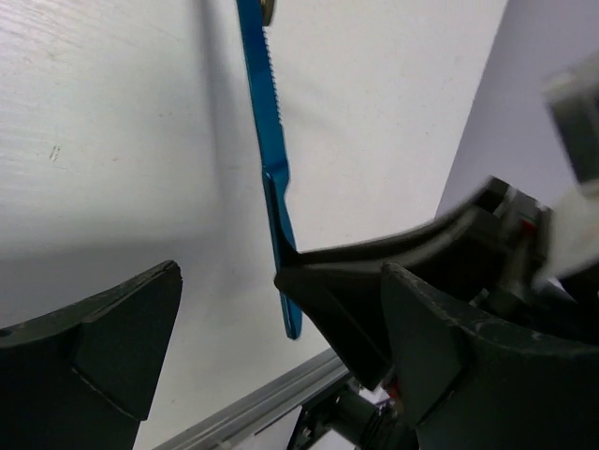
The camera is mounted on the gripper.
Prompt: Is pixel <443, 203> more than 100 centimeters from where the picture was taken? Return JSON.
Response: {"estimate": false}

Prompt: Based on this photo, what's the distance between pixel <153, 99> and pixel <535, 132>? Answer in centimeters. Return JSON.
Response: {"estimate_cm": 68.9}

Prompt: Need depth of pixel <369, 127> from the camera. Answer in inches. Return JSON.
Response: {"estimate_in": 14.1}

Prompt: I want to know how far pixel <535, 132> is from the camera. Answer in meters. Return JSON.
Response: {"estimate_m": 0.642}

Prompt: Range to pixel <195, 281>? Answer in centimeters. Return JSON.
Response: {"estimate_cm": 23.8}

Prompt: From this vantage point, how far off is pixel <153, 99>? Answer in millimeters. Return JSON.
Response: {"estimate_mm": 175}

